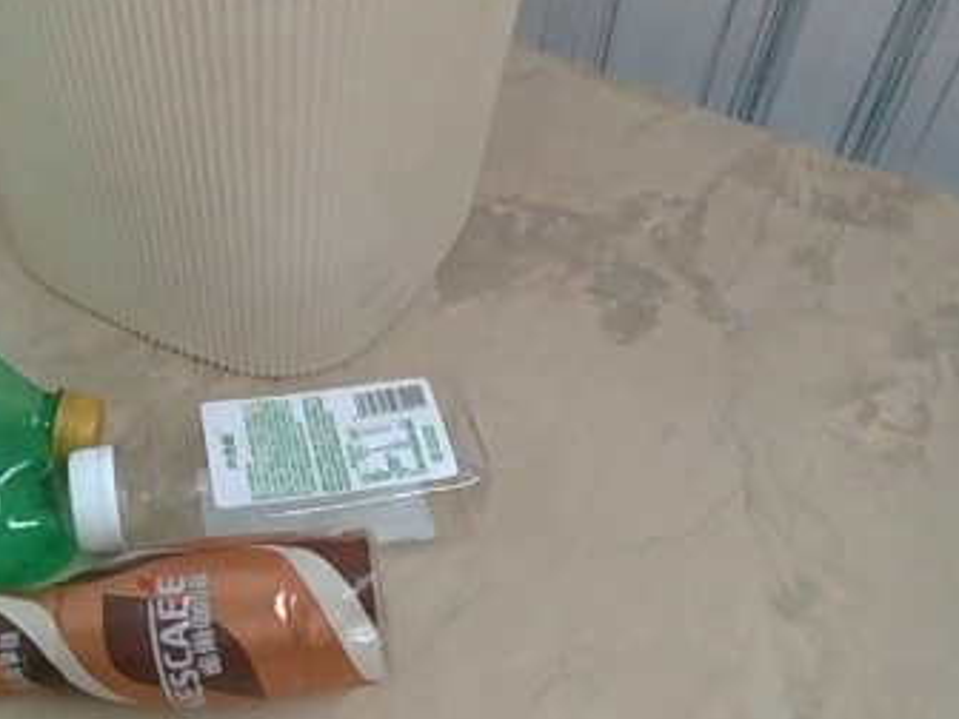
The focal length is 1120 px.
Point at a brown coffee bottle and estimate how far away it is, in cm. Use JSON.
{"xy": [161, 629], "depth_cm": 36.0}
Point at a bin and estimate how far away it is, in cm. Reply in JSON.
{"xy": [232, 58], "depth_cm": 36.6}
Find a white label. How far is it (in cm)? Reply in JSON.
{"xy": [318, 457], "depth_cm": 42.6}
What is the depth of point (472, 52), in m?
0.449
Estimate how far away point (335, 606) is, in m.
0.359
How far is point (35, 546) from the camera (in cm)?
39.7
